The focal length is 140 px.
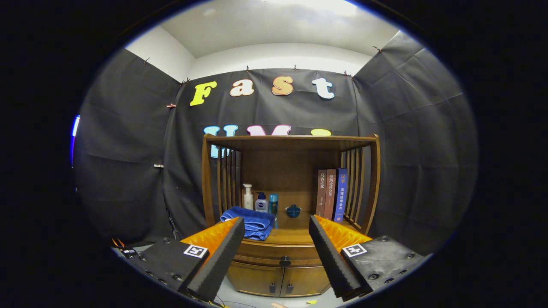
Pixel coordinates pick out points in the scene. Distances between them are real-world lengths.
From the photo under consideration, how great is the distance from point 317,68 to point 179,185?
2102mm

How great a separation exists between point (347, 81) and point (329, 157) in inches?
50.10

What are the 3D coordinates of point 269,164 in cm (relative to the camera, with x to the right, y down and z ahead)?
(-4.1, 2.7, 75.6)

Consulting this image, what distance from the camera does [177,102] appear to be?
3.701 feet

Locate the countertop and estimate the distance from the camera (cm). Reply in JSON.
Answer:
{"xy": [296, 235], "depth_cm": 42.4}

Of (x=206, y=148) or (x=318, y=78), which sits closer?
(x=206, y=148)

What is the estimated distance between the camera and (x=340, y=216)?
519 mm

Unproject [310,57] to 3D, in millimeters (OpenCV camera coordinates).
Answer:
(440, -1519, 1306)

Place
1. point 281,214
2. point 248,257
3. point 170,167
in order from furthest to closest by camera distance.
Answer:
point 170,167 > point 281,214 > point 248,257

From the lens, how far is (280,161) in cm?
75.0

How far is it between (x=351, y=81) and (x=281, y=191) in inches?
63.24

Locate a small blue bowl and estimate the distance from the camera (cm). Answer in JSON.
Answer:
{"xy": [293, 210], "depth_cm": 59.6}

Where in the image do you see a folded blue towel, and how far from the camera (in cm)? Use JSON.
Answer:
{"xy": [250, 222], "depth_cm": 43.0}

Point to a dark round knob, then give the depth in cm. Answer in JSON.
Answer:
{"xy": [285, 261], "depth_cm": 34.0}

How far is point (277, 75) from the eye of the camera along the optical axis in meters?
1.265

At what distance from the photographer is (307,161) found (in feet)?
2.405

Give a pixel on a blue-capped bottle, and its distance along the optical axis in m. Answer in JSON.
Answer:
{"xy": [261, 202], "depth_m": 0.625}

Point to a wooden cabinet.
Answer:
(291, 149)

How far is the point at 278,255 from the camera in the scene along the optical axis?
35.3 centimetres

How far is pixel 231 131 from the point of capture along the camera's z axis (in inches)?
47.05

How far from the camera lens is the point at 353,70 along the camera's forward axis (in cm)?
126.5

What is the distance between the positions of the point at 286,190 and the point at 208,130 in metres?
0.968

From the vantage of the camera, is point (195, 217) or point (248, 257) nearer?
point (248, 257)
